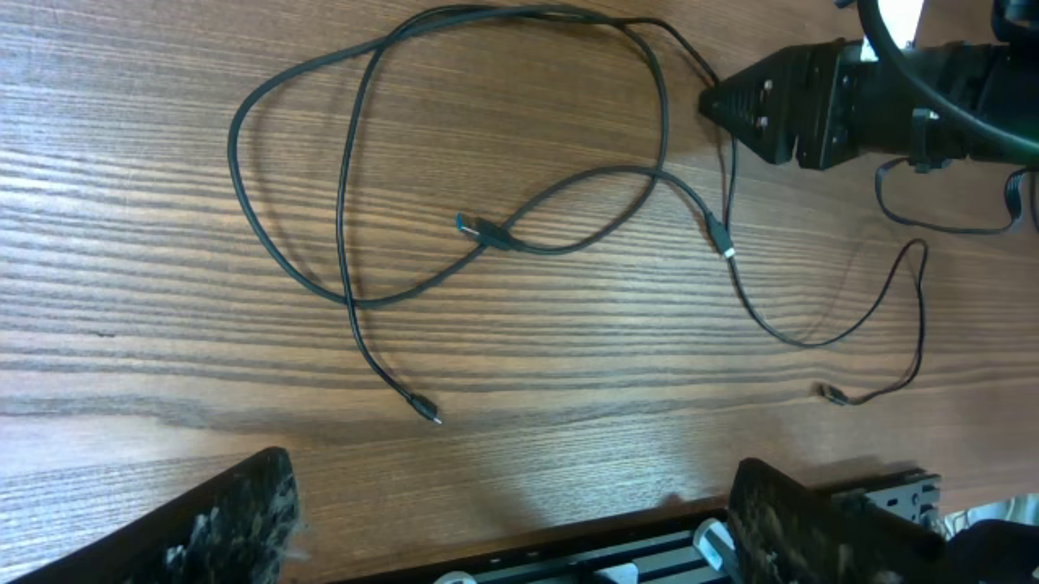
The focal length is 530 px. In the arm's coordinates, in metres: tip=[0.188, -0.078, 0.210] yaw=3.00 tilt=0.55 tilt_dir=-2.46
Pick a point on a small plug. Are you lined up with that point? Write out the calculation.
Small plug: pixel (489, 234)
Going straight down, the gripper lands at: (366, 329)
Offset right in the picture ≈ 0.075 m
Offset up in the picture ≈ 0.057 m
Picture right, in the arm's axes = (cos(yaw), sin(yaw)) = (cos(3.00), sin(3.00)) = (-0.990, 0.141)
Picture up, in the arm's axes = (-sin(yaw), cos(yaw)) = (-0.141, -0.990)
Move = offset right · picture right + offset up · picture up = 0.075 · (-0.990, 0.141) + 0.057 · (-0.141, -0.990) = (-0.082, -0.046) m
New position = tip + move = (0.188, -0.078) + (-0.082, -0.046) = (0.106, -0.124) m
Distance to move = √((-0.082)² + (-0.046)²) = 0.094 m
Lined up (within 0.02 m)? 0.094 ≥ 0.02, so no
